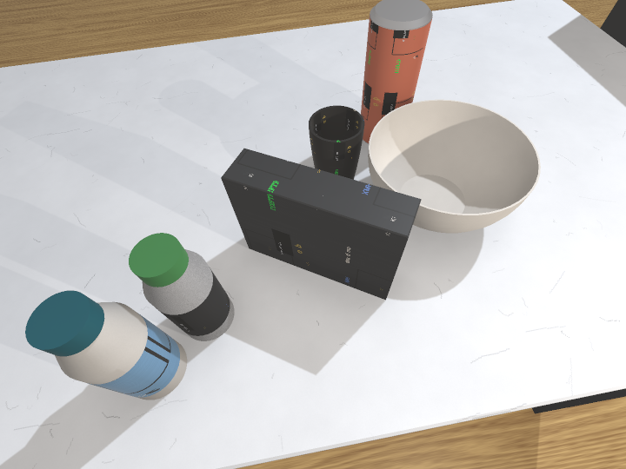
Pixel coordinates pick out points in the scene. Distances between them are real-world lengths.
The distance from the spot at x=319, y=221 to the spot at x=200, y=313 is 10.2cm.
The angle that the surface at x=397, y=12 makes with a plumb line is 90 degrees.
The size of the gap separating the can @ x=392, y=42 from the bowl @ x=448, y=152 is 1.2cm.
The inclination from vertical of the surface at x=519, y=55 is 90 degrees.
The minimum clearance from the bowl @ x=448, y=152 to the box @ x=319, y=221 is 2.1cm.
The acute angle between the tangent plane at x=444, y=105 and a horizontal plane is 87 degrees.
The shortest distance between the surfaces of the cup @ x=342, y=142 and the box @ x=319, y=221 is 5.5cm.
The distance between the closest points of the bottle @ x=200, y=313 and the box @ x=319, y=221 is 4.8cm.
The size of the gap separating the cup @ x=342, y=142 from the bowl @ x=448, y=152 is 0.7cm.
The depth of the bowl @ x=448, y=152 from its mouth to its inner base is 6.4cm.
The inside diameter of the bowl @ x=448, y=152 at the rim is 13.6cm.
